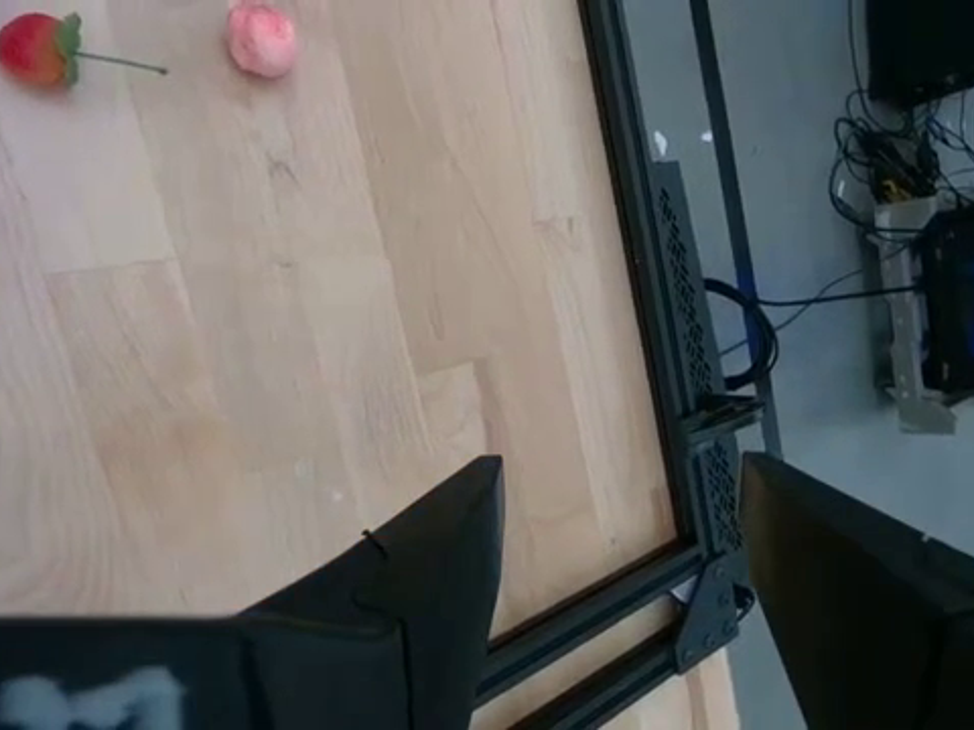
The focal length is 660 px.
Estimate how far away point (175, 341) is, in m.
0.282
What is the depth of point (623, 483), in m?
0.422
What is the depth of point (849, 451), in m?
2.042
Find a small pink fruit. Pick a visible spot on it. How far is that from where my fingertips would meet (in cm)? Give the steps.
Where the fingertips would meet: at (617, 480), depth ≈ 10.9 cm
Small pink fruit: at (258, 33), depth ≈ 28.0 cm
Ahead = object depth − fingertip depth = 28.0 − 10.9 = 17.1 cm
Right of the fingertips ≈ -13.7 cm
Down from the fingertips ≈ -16.3 cm
Total distance = √(ahead² + right² + down²) = √(17.1² + (-13.7)² + (-16.3)²) = 27.3 cm
